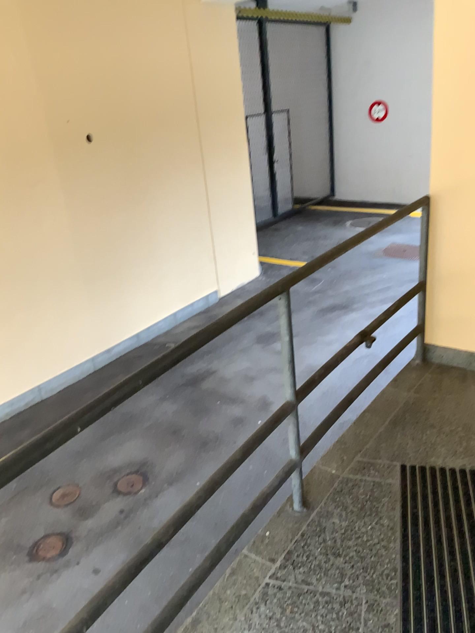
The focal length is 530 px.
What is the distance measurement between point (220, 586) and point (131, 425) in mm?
2545

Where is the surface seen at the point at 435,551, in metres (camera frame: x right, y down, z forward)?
(0.67, 0.82, 1.78)

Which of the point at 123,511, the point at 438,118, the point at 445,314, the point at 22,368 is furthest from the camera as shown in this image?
the point at 22,368

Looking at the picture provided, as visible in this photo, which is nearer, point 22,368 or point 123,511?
point 123,511

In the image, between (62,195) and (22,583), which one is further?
(62,195)

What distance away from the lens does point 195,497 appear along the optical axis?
4.83 feet

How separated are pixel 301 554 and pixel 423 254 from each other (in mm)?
1734

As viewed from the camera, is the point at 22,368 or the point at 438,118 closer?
the point at 438,118

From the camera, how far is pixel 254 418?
4.19 metres

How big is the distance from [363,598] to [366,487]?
49 centimetres

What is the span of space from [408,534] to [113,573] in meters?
1.01

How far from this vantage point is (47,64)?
440cm

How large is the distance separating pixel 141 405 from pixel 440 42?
333cm

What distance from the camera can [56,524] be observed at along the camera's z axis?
3.35m

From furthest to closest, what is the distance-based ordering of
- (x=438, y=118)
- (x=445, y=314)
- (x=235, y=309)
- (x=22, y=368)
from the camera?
(x=22, y=368), (x=445, y=314), (x=438, y=118), (x=235, y=309)

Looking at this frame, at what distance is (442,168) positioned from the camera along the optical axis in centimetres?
262

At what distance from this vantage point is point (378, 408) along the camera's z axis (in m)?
2.60

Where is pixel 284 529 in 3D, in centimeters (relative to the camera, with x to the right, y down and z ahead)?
(18, 80, 193)

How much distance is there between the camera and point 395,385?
111 inches

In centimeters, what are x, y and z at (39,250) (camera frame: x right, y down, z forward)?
(-172, -52, 462)

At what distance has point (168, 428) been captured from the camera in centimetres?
415

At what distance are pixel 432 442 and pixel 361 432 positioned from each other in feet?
1.02

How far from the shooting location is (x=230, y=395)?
454 centimetres
